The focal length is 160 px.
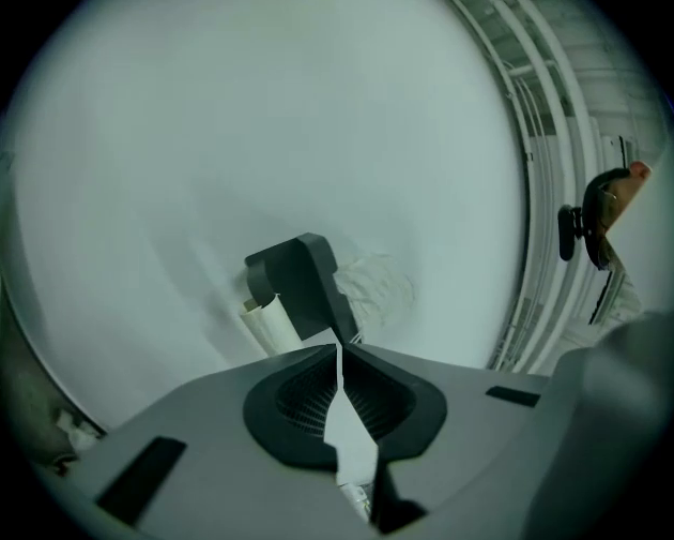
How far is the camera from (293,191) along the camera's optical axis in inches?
7.71

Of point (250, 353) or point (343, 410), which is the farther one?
point (343, 410)

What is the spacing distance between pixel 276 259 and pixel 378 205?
17.8 centimetres

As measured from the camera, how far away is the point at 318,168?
19.9cm

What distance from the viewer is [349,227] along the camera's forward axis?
238 mm

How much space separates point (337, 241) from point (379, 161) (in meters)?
0.15

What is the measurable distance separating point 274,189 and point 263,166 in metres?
0.03

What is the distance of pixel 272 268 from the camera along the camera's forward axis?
8.25 inches

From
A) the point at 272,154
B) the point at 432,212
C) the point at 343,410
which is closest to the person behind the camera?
the point at 272,154

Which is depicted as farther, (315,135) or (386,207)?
(386,207)

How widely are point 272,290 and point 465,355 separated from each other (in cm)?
95.3

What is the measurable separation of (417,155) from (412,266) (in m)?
0.22

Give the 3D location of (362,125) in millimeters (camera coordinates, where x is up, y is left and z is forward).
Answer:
(226, -40, 202)

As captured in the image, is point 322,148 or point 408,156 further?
point 408,156

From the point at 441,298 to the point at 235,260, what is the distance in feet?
1.51

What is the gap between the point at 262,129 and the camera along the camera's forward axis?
15.8 cm

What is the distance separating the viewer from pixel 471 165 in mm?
327

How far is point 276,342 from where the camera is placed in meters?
0.14

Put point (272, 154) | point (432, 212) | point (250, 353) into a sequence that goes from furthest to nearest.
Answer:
point (432, 212) → point (250, 353) → point (272, 154)

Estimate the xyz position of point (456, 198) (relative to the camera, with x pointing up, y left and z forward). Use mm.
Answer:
(173, -290, 322)

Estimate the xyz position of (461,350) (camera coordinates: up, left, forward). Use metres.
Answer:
(-0.366, -0.563, 0.580)

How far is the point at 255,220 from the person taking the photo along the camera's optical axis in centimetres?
18.7

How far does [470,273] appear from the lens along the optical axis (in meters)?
0.43
